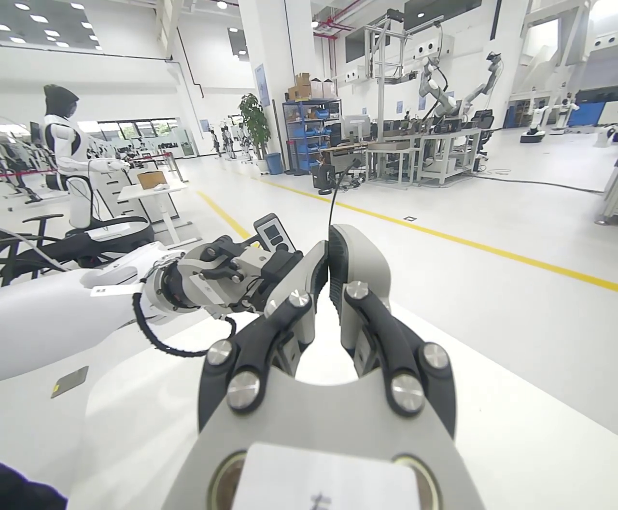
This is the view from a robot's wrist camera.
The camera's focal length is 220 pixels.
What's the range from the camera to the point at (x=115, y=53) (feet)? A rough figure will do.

about 18 ft

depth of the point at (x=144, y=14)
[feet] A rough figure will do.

about 19 ft

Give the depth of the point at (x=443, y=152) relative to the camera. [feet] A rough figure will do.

about 11 ft

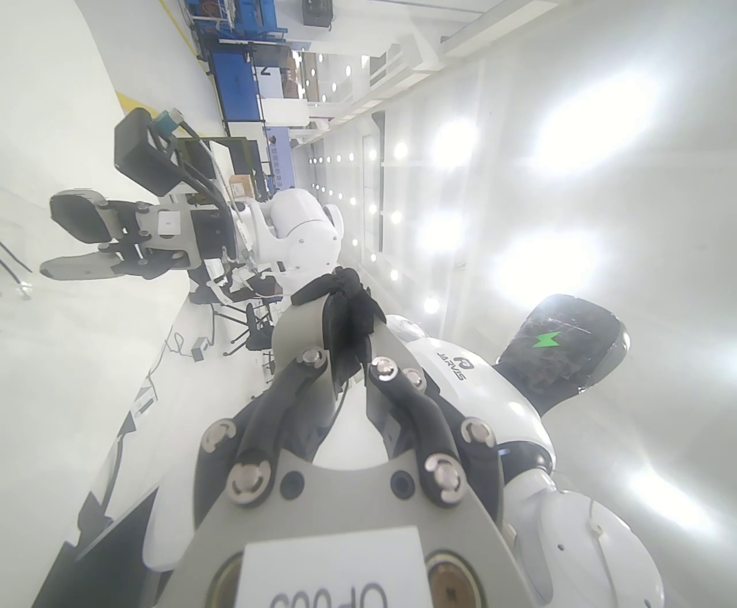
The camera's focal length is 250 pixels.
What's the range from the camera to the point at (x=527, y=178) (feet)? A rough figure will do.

about 16 ft

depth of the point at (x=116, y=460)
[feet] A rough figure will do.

about 4 ft

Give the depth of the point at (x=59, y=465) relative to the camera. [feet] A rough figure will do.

about 1 ft

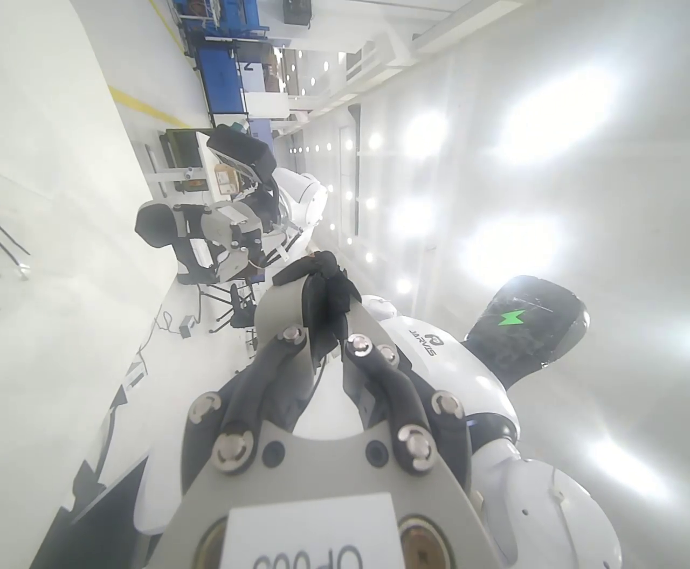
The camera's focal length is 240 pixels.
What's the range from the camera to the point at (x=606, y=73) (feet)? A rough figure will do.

about 11 ft

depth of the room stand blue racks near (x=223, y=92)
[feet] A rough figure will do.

about 18 ft

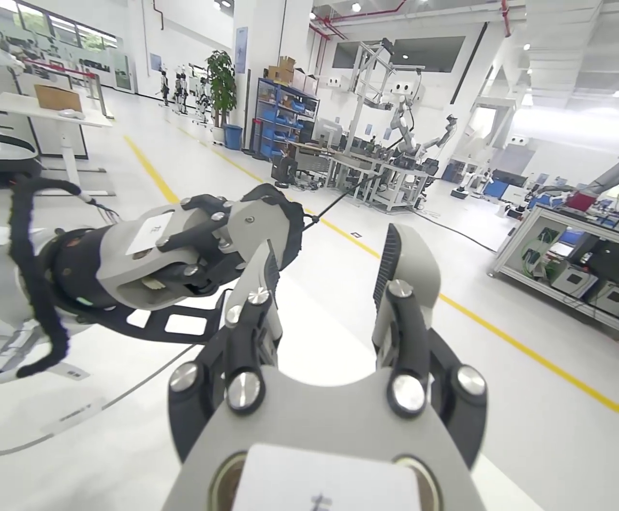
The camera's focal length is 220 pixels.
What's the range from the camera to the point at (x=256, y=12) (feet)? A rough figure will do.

about 15 ft

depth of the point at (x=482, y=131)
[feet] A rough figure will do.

about 22 ft

